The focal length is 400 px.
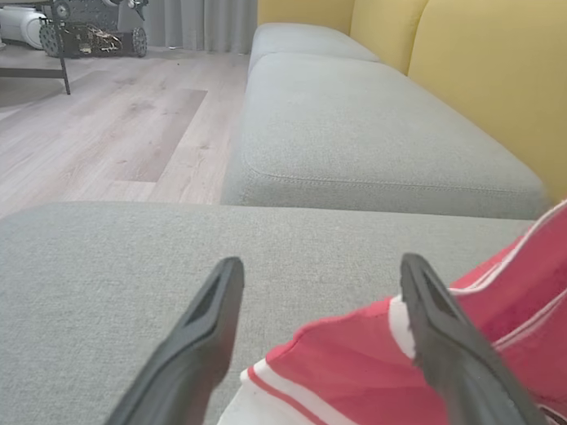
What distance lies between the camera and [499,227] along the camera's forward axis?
43.0 centimetres

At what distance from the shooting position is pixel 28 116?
1768mm

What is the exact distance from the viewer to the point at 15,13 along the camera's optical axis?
292.4 cm

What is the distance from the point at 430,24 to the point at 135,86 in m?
1.65

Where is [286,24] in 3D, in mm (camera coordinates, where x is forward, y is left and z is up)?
(2480, -25, 1143)

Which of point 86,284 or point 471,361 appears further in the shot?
point 86,284

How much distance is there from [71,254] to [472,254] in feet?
1.18

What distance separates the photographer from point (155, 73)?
2.64m

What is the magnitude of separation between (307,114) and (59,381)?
2.128ft

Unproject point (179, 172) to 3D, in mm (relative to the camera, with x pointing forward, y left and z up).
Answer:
(1379, 344, 133)

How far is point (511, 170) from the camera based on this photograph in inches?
26.66

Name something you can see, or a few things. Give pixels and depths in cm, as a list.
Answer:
- garment (532, 330): 17.7 cm

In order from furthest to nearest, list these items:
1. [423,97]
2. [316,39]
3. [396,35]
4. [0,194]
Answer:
[316,39] > [396,35] > [0,194] > [423,97]

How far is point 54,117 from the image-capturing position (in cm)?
177.8

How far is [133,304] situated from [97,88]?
7.386 ft

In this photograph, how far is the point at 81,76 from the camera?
245.5 cm

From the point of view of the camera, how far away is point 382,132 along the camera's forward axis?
72.4 centimetres

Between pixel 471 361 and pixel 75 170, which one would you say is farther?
pixel 75 170
